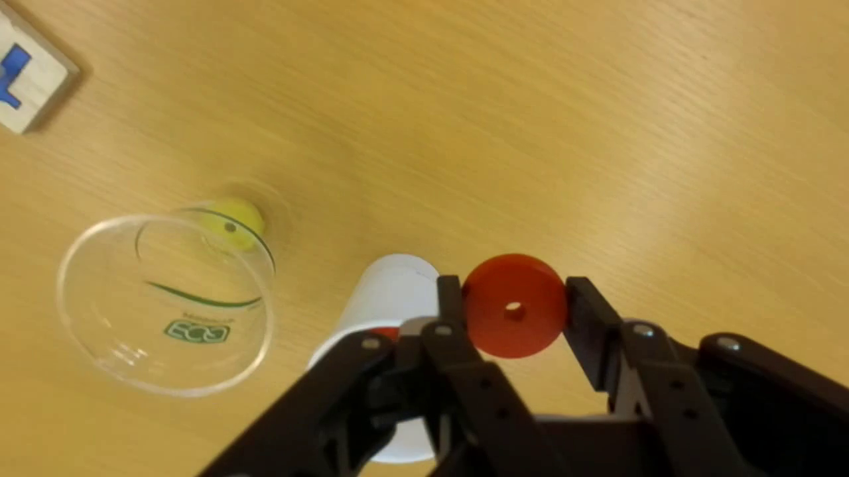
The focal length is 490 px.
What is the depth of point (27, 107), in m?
0.277
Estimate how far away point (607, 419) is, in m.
0.097
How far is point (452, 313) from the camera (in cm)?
13.8
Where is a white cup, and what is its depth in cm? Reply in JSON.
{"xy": [398, 291], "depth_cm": 26.0}
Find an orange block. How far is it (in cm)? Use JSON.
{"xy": [513, 289], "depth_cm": 16.0}
